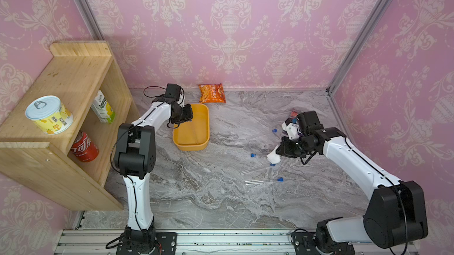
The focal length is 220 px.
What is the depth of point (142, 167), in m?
0.56
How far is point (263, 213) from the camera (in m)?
0.82
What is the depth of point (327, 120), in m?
1.10
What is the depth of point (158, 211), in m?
0.83
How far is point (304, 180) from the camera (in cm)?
89.8
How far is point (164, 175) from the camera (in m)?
0.92
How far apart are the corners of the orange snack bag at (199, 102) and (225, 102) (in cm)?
14.0
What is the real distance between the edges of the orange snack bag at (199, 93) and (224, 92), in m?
0.14
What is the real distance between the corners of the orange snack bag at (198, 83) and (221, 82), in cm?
13.2
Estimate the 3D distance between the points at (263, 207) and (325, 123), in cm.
54.2
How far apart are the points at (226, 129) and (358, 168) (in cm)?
63.2
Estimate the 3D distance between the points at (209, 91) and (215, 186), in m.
0.50
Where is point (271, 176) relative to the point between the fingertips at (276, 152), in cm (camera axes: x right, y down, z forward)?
-0.6, 11.2, 4.8
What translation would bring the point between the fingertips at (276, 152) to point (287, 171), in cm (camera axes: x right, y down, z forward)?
6.8, 9.5, 6.4
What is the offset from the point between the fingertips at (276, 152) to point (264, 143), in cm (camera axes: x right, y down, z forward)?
-1.4, -1.1, 15.3
